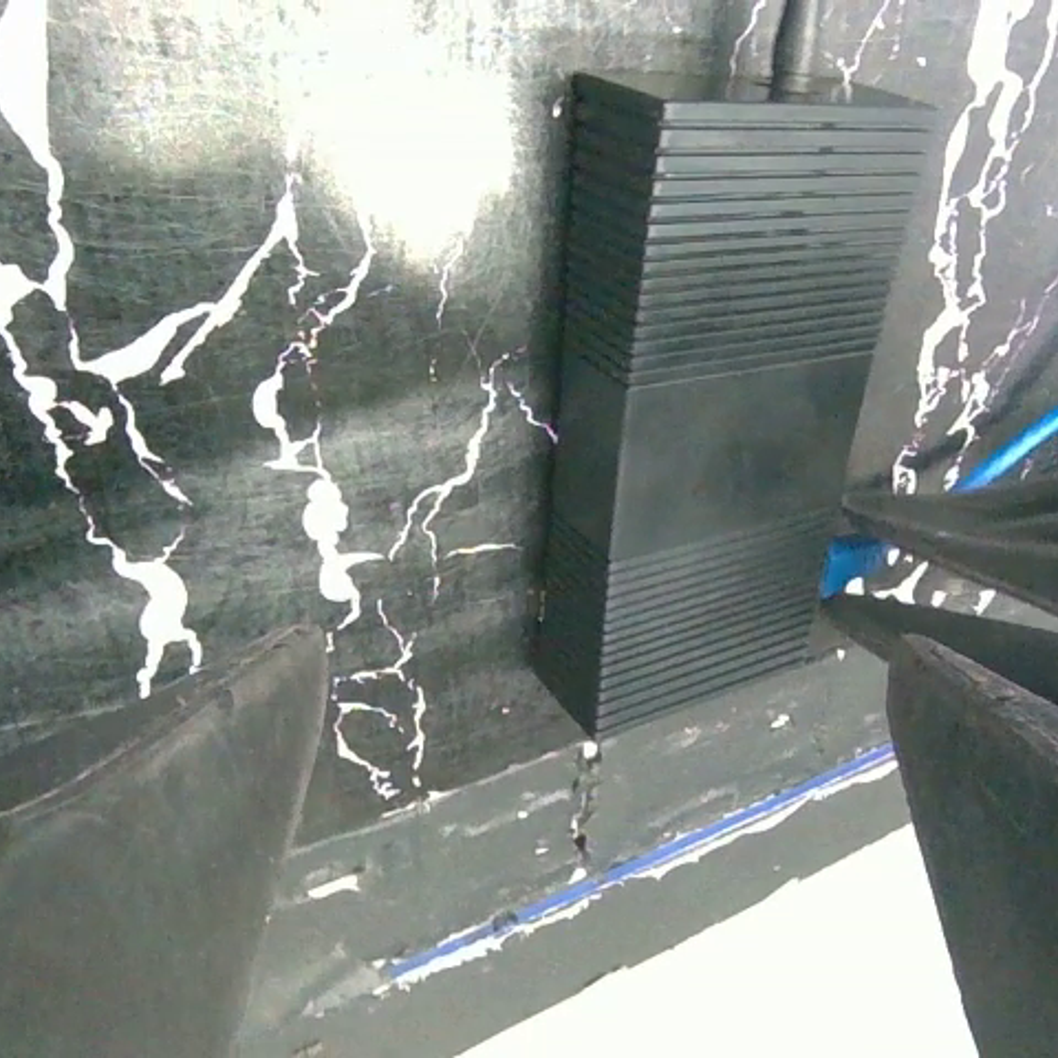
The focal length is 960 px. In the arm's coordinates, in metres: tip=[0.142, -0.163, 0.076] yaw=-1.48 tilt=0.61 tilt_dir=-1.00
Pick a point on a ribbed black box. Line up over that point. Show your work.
Ribbed black box: pixel (741, 192)
Going straight down, the gripper lands at: (435, 467)
Gap right in the image: about 0.053 m
Gap up in the image: about 0.053 m
Image right, in the arm's axes = (cos(yaw), sin(yaw)) = (cos(-1.48), sin(-1.48)) = (0.091, -0.996)
Image up, in the arm's axes = (-sin(yaw), cos(yaw)) = (0.996, 0.091)
Move = gap right * image right + gap up * image up = 0.053 * (0.091, -0.996) + 0.053 * (0.996, 0.091) = (0.058, -0.048) m
Target = tip + move = (0.142, -0.163) + (0.058, -0.048) = (0.200, -0.211) m
Distance to move = sqrt(0.058^2 + (-0.048)^2) = 0.075 m
Lined up before the move (within 0.02 m)? 0.075 >= 0.02, so no
